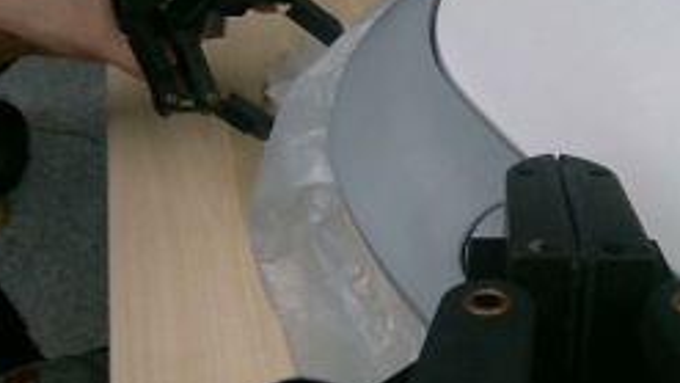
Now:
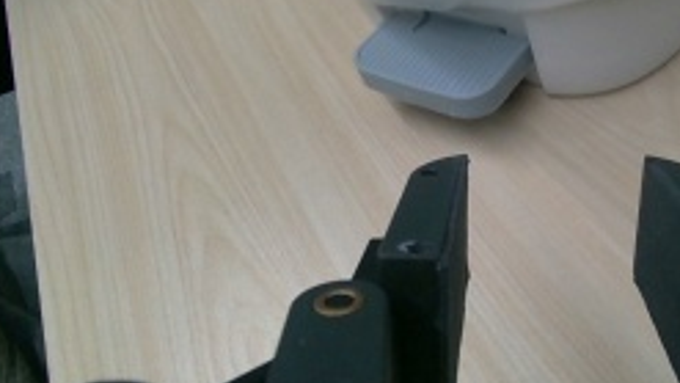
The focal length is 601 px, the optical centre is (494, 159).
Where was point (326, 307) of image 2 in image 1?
on the gripper
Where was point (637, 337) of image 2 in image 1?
out of view
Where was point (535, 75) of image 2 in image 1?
out of view
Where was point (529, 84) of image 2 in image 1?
out of view
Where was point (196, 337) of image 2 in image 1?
out of view
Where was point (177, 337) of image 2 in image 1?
out of view
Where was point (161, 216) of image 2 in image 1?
out of view
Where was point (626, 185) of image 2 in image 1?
out of view
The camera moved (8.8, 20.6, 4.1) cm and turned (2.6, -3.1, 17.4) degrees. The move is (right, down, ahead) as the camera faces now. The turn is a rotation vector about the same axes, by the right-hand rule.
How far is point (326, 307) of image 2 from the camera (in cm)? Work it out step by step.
Same point in image 1: it moves with the camera, so can't triangulate
Depth by eye: about 7.2 cm
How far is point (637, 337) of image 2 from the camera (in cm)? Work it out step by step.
Same point in image 1: out of view, so can't triangulate
Depth by eye: about 17.7 cm
